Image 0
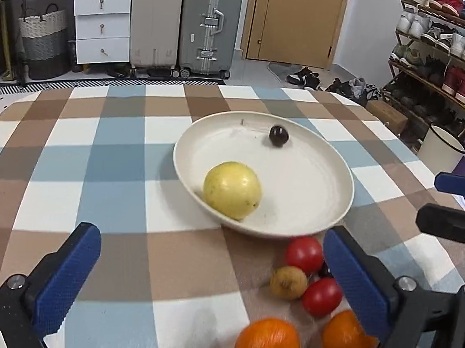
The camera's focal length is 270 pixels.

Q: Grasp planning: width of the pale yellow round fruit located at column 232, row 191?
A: 5.2 cm
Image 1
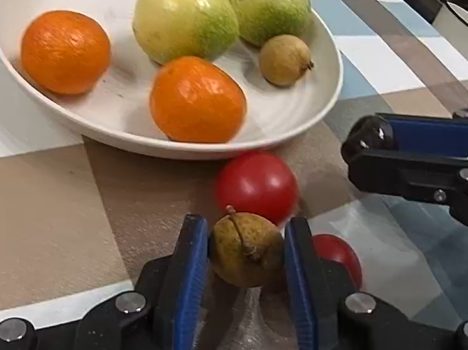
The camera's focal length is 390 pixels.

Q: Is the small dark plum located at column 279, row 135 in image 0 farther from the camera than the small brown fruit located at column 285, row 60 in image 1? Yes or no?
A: Yes
